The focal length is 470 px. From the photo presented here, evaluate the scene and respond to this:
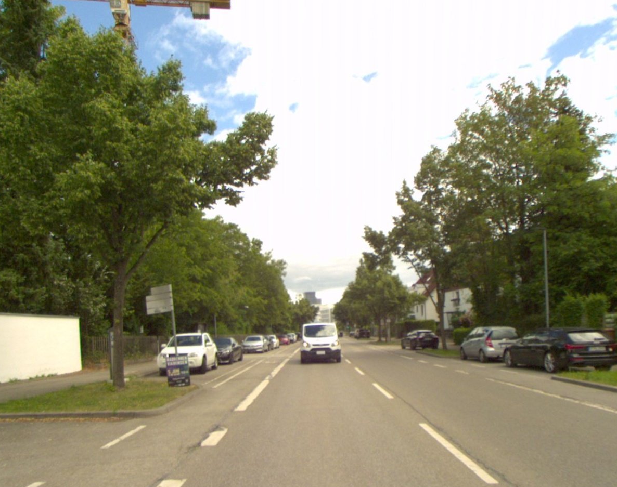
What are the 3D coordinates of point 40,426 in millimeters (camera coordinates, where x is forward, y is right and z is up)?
(8418, -5077, -3438)

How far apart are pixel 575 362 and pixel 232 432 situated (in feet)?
36.4

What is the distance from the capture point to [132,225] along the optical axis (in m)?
11.7

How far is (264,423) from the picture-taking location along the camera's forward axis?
825cm

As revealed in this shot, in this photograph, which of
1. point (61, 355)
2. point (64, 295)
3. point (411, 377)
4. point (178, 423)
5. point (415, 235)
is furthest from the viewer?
point (415, 235)

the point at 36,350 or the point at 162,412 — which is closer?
the point at 162,412

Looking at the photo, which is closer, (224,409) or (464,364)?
(224,409)

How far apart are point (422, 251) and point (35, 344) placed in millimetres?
18969

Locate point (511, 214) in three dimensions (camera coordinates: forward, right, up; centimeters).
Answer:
(2765, 1148, 148)

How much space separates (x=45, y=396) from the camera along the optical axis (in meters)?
12.3

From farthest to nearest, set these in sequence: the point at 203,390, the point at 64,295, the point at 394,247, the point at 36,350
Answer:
1. the point at 394,247
2. the point at 64,295
3. the point at 36,350
4. the point at 203,390

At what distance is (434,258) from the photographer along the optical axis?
87.9 ft

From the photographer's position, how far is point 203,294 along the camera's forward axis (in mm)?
34639

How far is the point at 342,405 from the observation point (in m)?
10.00

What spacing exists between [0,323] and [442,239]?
23264mm

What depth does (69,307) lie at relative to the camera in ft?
68.5

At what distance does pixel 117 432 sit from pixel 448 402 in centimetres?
676

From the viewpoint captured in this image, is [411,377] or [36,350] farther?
[36,350]

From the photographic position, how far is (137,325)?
23.7 metres

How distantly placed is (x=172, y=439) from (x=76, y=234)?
5231 mm

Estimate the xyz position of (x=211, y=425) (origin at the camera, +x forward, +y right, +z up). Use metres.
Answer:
(8.33, -1.81, -3.37)

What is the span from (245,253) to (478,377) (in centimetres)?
5101

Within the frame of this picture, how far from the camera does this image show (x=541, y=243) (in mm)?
24881
